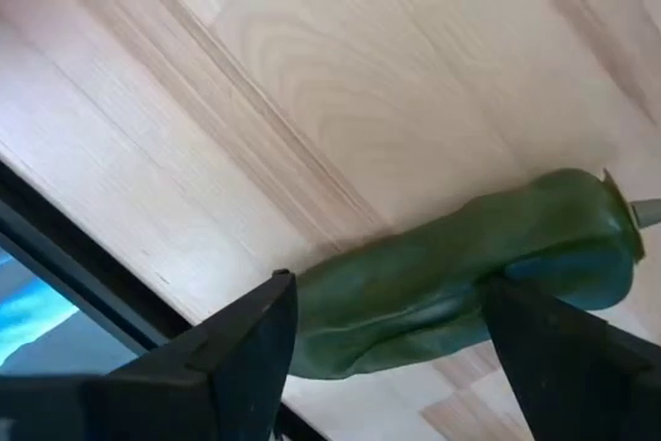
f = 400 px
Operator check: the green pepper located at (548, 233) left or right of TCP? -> Right for the green pepper located at (548, 233).
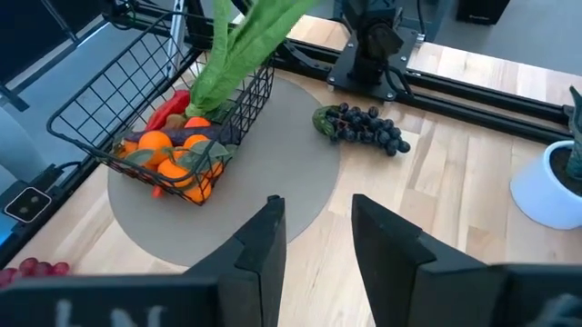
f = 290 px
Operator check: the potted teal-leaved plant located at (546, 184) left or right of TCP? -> Right for the potted teal-leaved plant located at (546, 184).
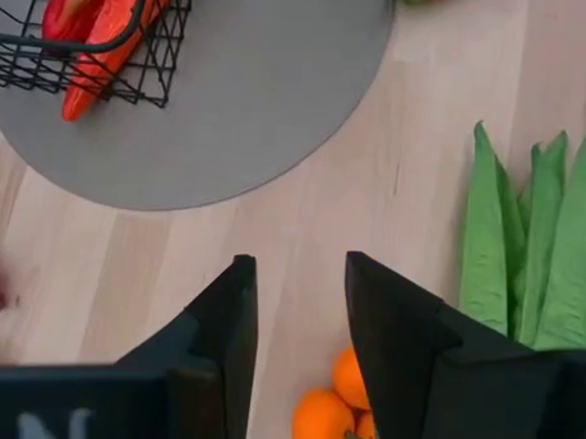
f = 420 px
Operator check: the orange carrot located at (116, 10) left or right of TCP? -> Left for the orange carrot located at (116, 10).
